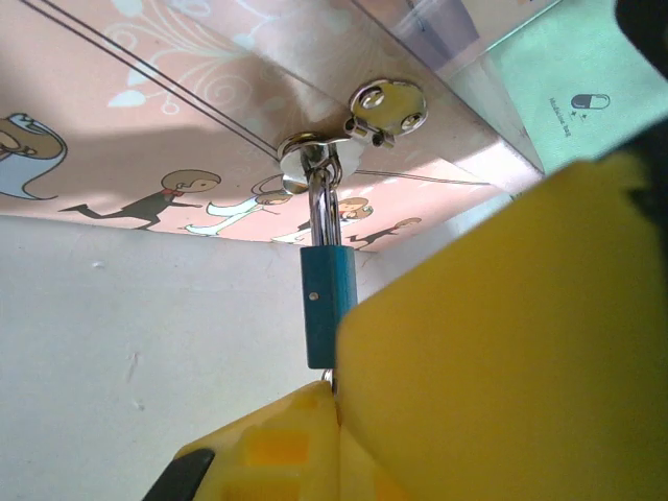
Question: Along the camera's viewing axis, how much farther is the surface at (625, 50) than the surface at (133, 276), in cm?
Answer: 35.0 centimetres.

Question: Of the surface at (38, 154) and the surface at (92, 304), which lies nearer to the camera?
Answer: The surface at (38, 154).

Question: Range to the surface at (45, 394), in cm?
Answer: 8.5 centimetres.

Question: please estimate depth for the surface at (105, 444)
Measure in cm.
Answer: 9.0 centimetres.

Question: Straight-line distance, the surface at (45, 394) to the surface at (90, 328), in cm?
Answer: 1.7 centimetres.

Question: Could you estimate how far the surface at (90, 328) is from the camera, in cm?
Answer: 9.7 centimetres.

